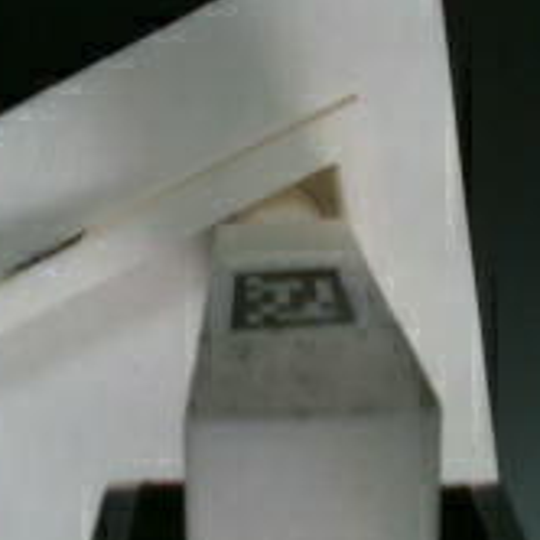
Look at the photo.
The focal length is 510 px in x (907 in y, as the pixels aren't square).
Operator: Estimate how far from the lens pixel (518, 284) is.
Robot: ~150 mm
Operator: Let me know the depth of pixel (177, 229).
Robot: ~124 mm
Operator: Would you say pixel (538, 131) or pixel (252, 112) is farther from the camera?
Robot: pixel (538, 131)
